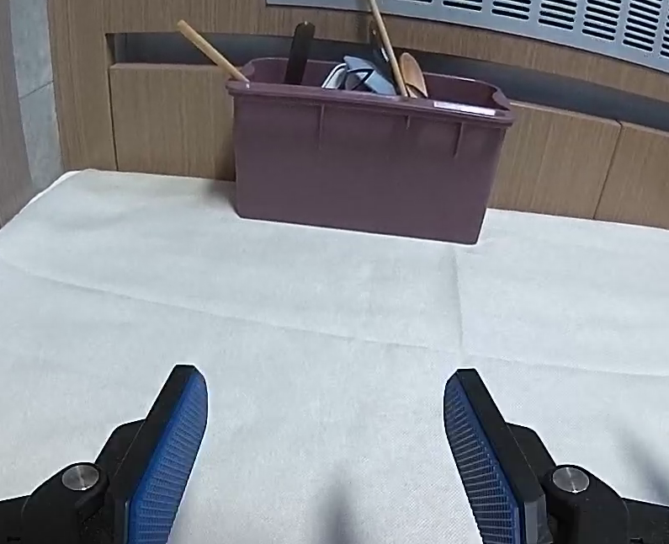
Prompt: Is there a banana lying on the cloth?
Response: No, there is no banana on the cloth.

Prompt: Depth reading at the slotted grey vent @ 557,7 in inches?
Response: The slotted grey vent @ 557,7 sits about 12.9 in away.

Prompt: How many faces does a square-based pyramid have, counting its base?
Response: A square-based pyramid has five faces.

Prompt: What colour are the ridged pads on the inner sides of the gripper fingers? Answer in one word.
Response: Blue

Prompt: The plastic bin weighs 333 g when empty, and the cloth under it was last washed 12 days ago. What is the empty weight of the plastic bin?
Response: 333 g

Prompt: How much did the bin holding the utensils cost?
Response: The photo doesn't show what the bin cost, so I can't tell.

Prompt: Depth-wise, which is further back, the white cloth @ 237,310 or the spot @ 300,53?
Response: That would be the spot @ 300,53.

